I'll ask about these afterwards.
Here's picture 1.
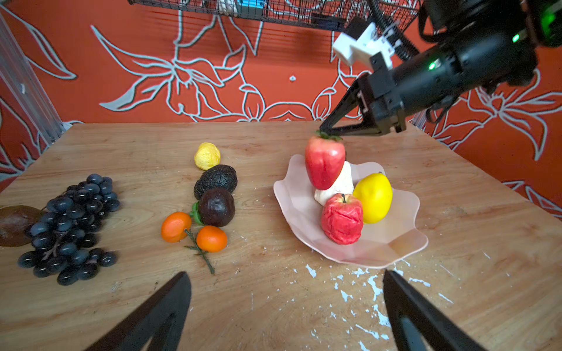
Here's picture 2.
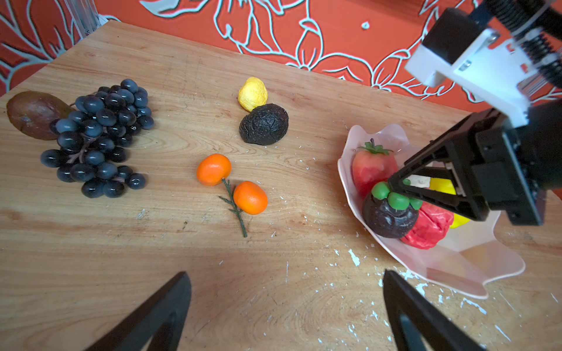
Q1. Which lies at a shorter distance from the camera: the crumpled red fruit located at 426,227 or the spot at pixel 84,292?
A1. the spot at pixel 84,292

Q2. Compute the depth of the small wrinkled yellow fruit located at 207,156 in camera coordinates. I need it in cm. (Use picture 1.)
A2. 41.3 centimeters

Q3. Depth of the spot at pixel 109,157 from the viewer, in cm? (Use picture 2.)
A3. 24.0 centimeters

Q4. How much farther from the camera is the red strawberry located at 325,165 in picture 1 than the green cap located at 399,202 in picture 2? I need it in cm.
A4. 6.3 centimeters

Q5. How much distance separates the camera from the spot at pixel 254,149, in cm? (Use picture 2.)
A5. 32.9 centimeters

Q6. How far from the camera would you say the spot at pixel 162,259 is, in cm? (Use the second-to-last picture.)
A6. 28.6 centimeters

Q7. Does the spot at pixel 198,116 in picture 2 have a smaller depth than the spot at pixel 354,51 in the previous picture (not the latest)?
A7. nope

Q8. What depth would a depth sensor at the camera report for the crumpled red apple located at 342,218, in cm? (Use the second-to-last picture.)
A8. 30.0 centimeters

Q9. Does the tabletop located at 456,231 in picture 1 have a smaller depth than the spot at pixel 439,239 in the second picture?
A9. nope

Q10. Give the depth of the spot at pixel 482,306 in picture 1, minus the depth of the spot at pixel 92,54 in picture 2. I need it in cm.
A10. -7.3 centimeters

